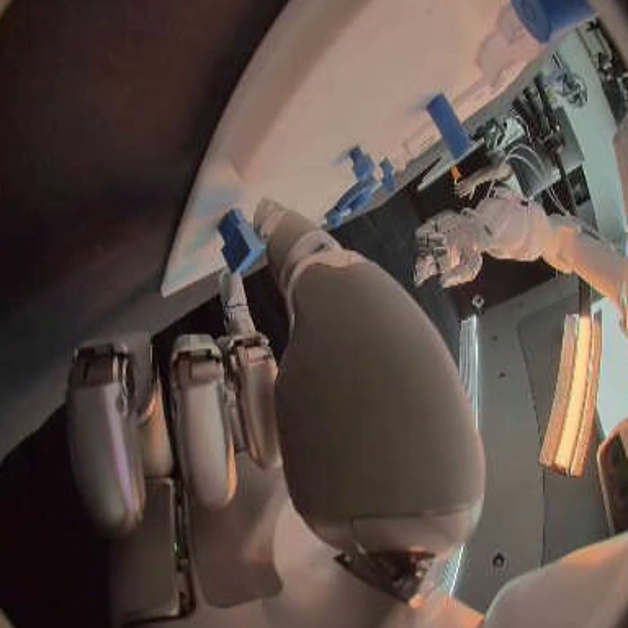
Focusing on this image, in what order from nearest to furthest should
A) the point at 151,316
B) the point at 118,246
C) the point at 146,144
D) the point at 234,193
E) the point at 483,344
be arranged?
the point at 146,144 → the point at 118,246 → the point at 234,193 → the point at 151,316 → the point at 483,344

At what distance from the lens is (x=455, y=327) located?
89.33 inches

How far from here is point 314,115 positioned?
0.069m

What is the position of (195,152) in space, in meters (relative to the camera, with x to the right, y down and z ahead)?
(-0.045, -0.050, 0.069)

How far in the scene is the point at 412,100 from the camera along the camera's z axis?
0.333 feet

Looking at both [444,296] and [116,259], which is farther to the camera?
[444,296]

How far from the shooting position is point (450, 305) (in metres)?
2.336

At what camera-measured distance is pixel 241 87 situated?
5.4 cm

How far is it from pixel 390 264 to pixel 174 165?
164.3 cm

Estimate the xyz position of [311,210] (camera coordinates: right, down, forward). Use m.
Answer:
(-0.002, -0.087, 0.224)

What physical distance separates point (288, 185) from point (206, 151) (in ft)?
0.235

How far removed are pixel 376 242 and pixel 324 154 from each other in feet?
5.046

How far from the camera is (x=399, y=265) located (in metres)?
1.679

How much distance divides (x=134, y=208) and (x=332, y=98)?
0.084m

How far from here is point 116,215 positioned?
0.201ft

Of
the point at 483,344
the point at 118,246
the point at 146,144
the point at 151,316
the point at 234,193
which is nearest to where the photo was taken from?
the point at 146,144

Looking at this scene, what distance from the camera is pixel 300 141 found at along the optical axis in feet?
0.263

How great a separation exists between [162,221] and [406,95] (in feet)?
0.448

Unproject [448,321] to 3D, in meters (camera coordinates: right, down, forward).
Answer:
(1.447, 0.062, 2.148)

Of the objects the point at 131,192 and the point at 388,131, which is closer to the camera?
the point at 131,192

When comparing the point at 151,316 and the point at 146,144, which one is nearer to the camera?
the point at 146,144

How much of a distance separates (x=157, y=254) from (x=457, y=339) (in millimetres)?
2740

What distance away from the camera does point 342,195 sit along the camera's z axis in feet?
0.830
